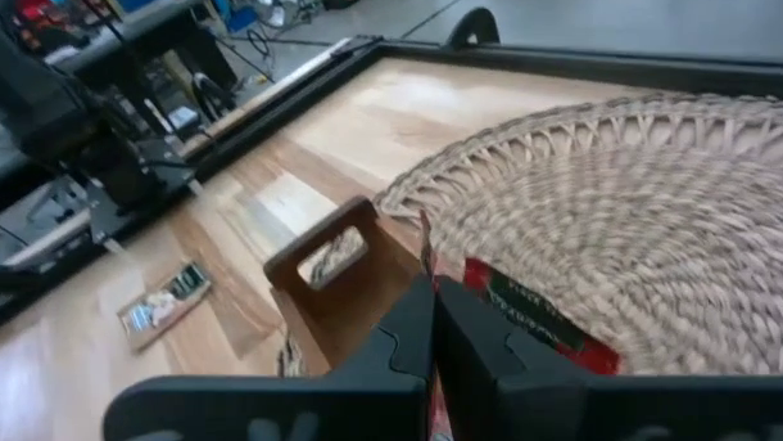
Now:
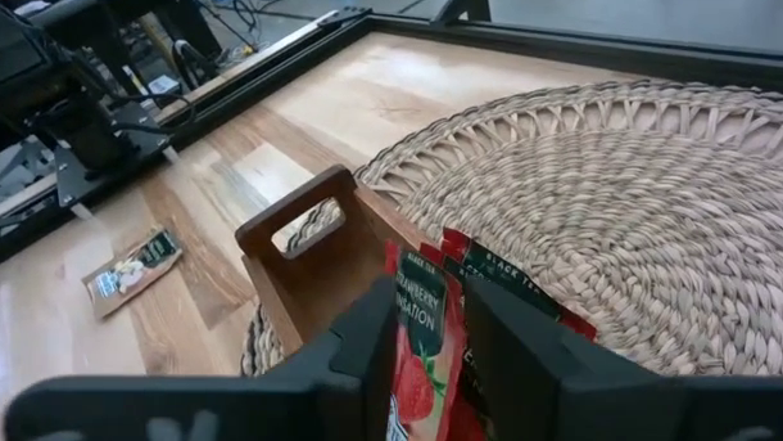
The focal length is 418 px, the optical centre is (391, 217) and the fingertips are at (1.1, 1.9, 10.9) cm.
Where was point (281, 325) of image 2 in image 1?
[310, 353]
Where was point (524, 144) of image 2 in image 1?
[539, 165]
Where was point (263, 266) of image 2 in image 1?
[290, 296]
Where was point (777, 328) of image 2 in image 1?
out of view
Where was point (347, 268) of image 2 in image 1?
[369, 295]
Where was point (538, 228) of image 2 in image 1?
[558, 248]
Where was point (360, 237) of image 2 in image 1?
[381, 265]
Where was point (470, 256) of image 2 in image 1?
[491, 281]
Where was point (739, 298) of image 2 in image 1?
[769, 314]
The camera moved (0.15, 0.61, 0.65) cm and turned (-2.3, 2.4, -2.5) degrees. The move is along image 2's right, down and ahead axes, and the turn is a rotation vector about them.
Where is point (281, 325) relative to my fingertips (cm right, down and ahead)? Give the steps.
Match in image 1: (310, 353)
Lens distortion: small
Corrected for the turn = (310, 353) rotated by (2.3, -2.4, 2.5) degrees = (287, 332)
Shift in y = 332 - 325 = 7 px, too small to triangulate
Estimated depth: about 18.1 cm
Right of the camera = (x - centre x) * depth / focal length = (281 - 391) * 18.1 / 418 = -4.8 cm
Down from the camera = (y - centre y) * depth / focal length = (325 - 217) * 18.1 / 418 = 4.7 cm
Offset = (right, down, depth) - fingertips = (-4.8, 4.7, 18.1) - (1.1, 1.9, 10.9) = (-5.9, 2.8, 7.2) cm
Between the fingers? no
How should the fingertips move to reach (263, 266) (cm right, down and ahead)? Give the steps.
Match in image 1: (290, 296)
Lens distortion: small
Corrected for the turn = (290, 296) rotated by (2.3, -2.4, 2.5) degrees = (269, 275)
Shift in y = 275 - 266 = 9 px, too small to triangulate
Estimated depth: about 21.8 cm
Right of the camera = (x - centre x) * depth / focal length = (263 - 391) * 21.8 / 418 = -6.7 cm
Down from the camera = (y - centre y) * depth / focal length = (266 - 217) * 21.8 / 418 = 2.6 cm
Offset = (right, down, depth) - fingertips = (-6.7, 2.6, 21.8) - (1.1, 1.9, 10.9) = (-7.8, 0.7, 10.9) cm
Between the fingers? no
